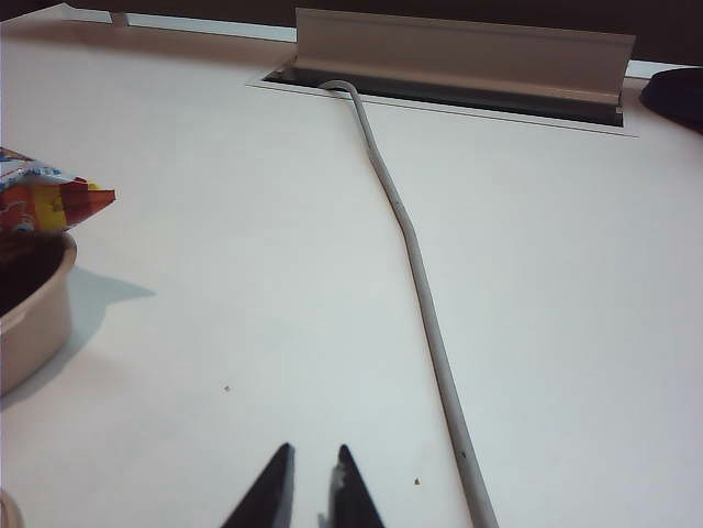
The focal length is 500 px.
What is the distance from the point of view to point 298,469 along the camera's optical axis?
20.8cm

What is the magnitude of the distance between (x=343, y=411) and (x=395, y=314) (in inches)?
2.69

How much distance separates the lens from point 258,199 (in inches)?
14.58

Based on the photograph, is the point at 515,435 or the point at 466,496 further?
the point at 515,435

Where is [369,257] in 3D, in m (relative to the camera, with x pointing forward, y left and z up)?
(0.315, -0.007, 0.003)

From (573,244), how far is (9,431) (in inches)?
12.68

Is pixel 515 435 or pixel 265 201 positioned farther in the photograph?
pixel 265 201

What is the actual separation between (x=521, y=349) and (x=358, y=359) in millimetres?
83

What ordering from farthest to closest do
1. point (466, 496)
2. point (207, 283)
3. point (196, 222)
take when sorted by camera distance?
point (196, 222), point (207, 283), point (466, 496)

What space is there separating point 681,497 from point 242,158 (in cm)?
36.4

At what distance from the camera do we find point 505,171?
0.397 meters

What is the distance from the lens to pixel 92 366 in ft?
0.825

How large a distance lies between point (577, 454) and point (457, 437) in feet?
0.163

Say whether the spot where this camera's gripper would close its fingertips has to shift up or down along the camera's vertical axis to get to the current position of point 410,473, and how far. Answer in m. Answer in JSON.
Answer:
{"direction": "down", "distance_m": 0.049}

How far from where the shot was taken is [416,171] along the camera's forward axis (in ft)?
1.308

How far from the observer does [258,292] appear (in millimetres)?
292

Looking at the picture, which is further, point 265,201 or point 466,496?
point 265,201

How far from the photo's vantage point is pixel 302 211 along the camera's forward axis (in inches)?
14.03

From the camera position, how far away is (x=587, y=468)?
0.206 meters

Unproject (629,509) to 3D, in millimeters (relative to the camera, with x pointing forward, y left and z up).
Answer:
(193, -105, -95)

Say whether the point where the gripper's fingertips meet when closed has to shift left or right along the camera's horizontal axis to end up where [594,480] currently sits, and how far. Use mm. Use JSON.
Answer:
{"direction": "right", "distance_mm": 104}

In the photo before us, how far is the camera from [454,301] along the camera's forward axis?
282mm

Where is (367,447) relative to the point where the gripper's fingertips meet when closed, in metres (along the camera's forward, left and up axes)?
(0.119, -0.013, -0.042)

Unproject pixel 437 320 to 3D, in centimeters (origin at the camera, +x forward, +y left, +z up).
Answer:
(27.0, -4.3, -3.2)

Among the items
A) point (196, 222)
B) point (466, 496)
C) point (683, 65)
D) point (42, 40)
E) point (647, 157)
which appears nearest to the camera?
point (466, 496)

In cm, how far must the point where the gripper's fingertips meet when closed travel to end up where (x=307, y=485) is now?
11.9

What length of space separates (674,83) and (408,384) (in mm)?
426
